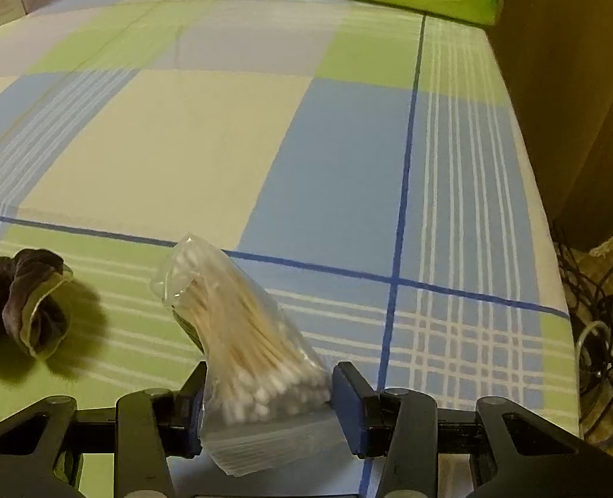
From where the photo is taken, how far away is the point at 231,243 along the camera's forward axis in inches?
8.67

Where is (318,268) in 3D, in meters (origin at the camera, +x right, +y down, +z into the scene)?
(0.006, 0.009, 0.212)

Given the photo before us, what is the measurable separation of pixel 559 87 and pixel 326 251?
0.51m

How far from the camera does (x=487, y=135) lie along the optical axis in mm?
288

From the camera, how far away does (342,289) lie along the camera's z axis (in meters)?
0.20

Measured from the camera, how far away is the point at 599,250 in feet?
2.18

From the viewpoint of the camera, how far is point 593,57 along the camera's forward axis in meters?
0.47

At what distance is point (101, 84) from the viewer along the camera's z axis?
0.33 meters

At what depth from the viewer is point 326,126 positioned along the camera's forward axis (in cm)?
28.5

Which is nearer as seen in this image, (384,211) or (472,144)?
(384,211)

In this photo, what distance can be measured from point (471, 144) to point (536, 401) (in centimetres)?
17.4

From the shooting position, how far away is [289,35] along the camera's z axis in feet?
1.24

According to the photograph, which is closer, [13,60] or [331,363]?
[331,363]

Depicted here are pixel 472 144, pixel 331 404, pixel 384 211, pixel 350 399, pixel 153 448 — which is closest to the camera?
pixel 153 448

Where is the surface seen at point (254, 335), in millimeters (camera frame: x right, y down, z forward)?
(-16, 27, 136)

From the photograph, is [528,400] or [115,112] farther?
[115,112]

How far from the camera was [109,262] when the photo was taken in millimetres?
210

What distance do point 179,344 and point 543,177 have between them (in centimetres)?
65.4

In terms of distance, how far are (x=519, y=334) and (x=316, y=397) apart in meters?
0.12

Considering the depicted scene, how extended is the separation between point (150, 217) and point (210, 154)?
0.194 feet

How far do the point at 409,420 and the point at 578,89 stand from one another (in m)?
0.62

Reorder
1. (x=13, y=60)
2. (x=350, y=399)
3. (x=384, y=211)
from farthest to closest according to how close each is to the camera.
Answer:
(x=13, y=60), (x=384, y=211), (x=350, y=399)

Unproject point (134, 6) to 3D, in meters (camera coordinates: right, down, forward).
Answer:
(-0.200, -0.294, 0.449)
